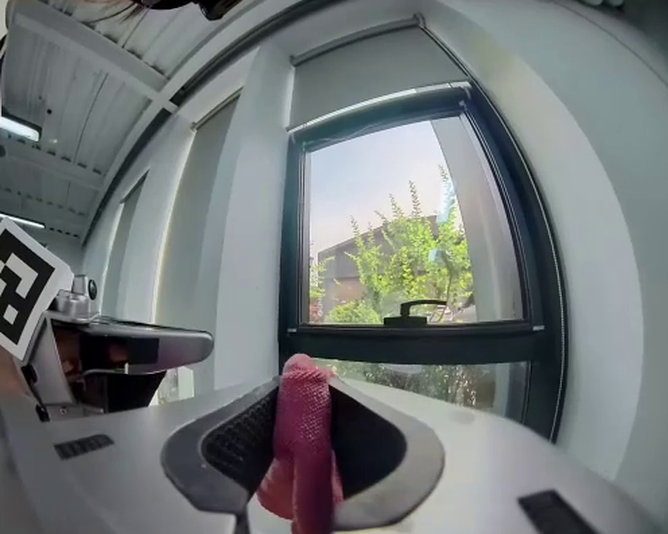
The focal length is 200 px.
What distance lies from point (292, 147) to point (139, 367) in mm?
893

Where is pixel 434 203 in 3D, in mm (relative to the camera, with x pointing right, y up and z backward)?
(344, 217, -662)

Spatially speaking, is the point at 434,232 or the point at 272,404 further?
the point at 434,232

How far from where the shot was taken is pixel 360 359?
532mm

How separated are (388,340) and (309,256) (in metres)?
0.404

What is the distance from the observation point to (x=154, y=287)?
2.958ft

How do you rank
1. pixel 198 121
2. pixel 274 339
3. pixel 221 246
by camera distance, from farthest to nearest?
pixel 198 121, pixel 274 339, pixel 221 246

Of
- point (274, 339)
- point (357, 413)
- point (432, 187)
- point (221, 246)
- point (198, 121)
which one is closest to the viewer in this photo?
point (357, 413)

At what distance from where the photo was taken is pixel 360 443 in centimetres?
6.6

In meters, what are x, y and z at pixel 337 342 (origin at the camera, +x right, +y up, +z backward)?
(0.013, -0.217, -0.563)

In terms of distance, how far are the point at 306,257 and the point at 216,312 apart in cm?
39.3

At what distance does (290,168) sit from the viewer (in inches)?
29.41

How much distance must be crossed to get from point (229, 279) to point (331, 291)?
1.222 feet

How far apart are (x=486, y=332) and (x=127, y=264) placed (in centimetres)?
161.1

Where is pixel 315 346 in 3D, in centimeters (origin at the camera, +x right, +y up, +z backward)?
(-5.2, -24.0, -58.3)

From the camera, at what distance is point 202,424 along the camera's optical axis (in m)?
0.045

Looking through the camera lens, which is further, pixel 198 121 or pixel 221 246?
pixel 198 121

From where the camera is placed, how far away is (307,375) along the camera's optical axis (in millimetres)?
84

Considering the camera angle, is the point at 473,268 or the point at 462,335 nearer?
the point at 462,335

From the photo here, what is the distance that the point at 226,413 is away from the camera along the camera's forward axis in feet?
0.179

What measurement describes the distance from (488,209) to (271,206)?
710mm

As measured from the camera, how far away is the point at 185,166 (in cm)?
108.9

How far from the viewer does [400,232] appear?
26.80 inches
